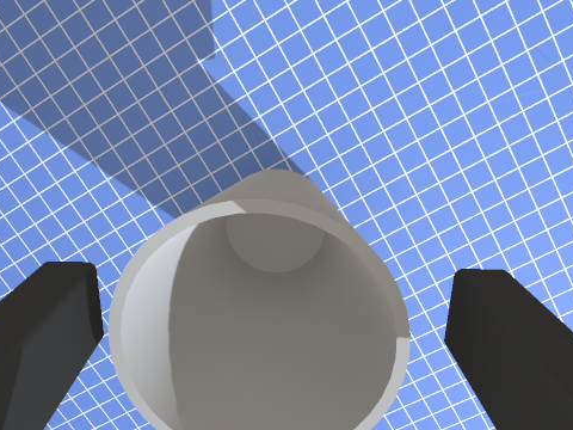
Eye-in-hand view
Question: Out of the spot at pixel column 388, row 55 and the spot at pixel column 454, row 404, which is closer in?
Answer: The spot at pixel column 388, row 55

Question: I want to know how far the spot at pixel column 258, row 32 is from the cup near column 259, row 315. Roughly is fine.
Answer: 11 cm

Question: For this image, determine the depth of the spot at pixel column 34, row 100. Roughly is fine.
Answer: 19 cm

